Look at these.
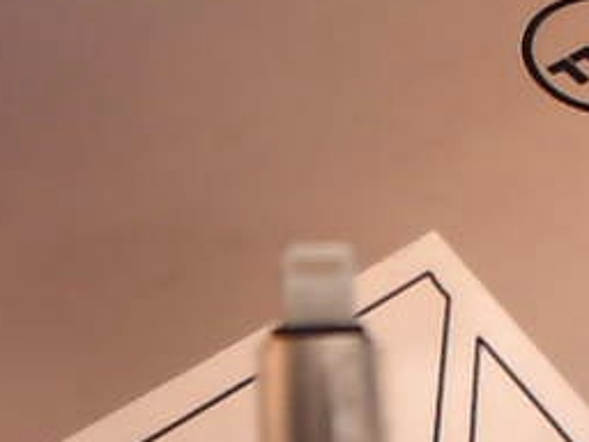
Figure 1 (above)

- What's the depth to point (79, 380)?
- 20.1 centimeters
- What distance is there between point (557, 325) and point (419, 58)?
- 7.8 centimeters
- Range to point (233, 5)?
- 26.0 centimeters
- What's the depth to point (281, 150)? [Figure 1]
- 23.0 centimeters
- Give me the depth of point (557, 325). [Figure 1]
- 19.7 centimeters
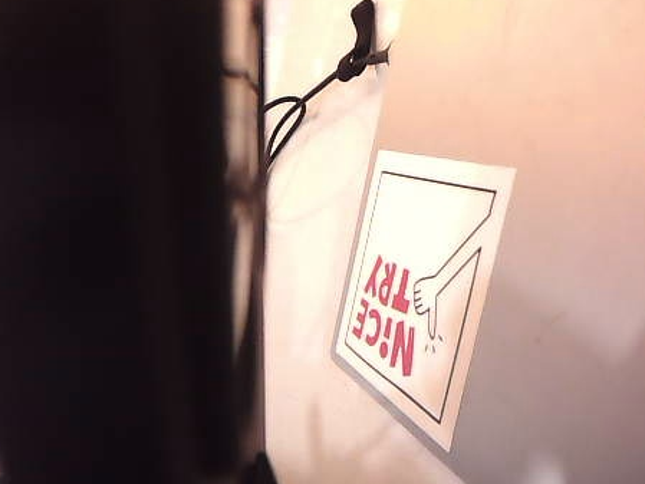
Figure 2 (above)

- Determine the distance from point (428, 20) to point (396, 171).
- 6.0 centimeters
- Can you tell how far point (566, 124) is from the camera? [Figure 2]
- 18.2 centimeters
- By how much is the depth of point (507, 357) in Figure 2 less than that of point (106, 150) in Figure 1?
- 4.4 centimeters
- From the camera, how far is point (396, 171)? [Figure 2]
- 26.4 centimeters
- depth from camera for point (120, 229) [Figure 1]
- 22.2 centimeters
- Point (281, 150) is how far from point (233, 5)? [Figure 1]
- 4.8 centimeters
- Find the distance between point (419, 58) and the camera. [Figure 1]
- 24.4 centimeters
